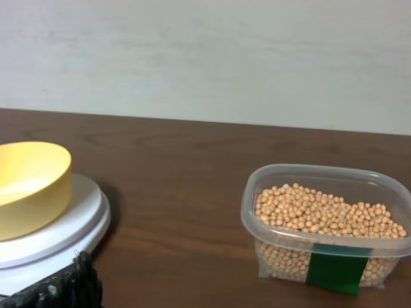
hand lateral shift for the green label at x=338, y=271 = right 3 in
fingertips to the white scale at x=34, y=247 = 10 in
remaining end effector advance to the green label at x=338, y=271 = 6 in
the pale-yellow bowl at x=6, y=187 along-axis offset from the jaw tips = 9 in
required lateral move for the pale-yellow bowl at x=6, y=187 = left
